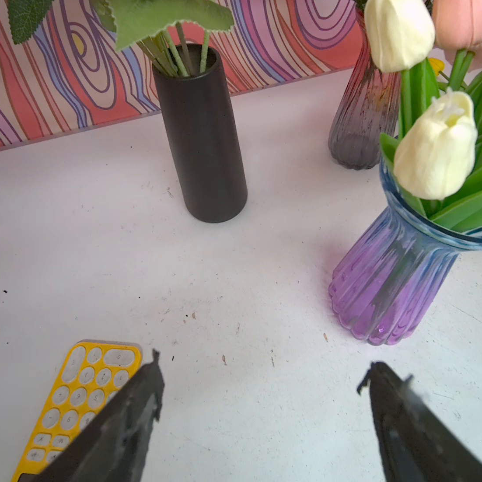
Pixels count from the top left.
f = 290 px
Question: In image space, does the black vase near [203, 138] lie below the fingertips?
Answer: No.

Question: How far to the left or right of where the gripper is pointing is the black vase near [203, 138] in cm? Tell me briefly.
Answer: 6.5 centimetres left, more or less.

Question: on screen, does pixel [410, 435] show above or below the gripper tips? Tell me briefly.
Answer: In the camera image, pixel [410, 435] is below the gripper tips.

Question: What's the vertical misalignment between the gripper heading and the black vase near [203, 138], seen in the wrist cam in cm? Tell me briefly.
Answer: 1.1 centimetres up in the wrist view.

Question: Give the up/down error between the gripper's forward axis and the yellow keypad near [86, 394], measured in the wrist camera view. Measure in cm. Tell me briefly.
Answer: Approximately 21.6 centimetres down.

